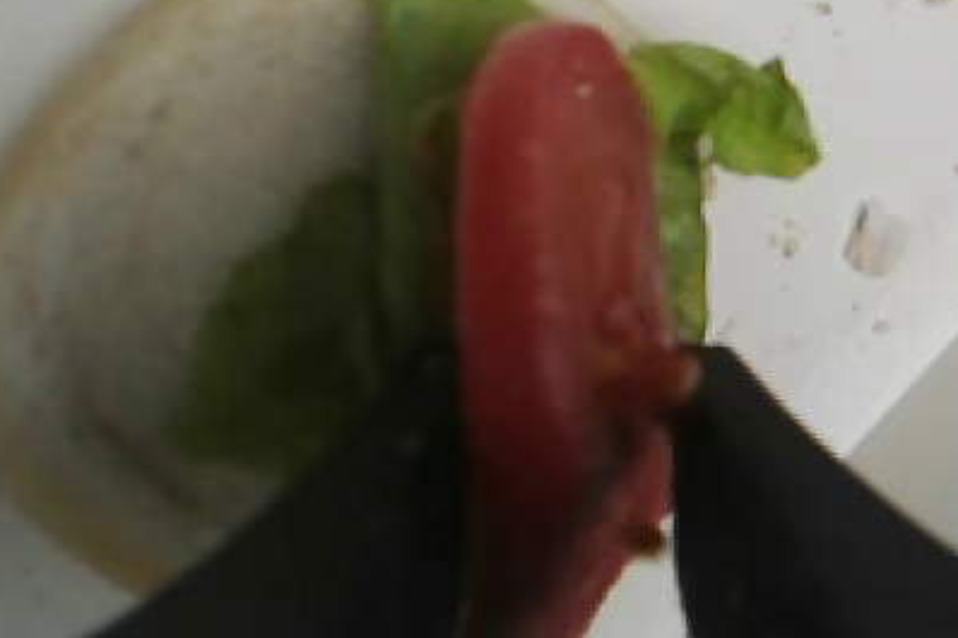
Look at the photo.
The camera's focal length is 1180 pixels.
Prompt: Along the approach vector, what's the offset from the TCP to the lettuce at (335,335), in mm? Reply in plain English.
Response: The lettuce at (335,335) lies ahead of the gripper tips, along the gripper axis, by 16 mm.

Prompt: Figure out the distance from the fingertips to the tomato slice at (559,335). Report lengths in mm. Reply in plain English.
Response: The gap from the gripper tips to the tomato slice at (559,335) is around 26 mm.

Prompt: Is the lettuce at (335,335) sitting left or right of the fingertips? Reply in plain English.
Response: Relative to the end effector, the lettuce at (335,335) falls on the left.

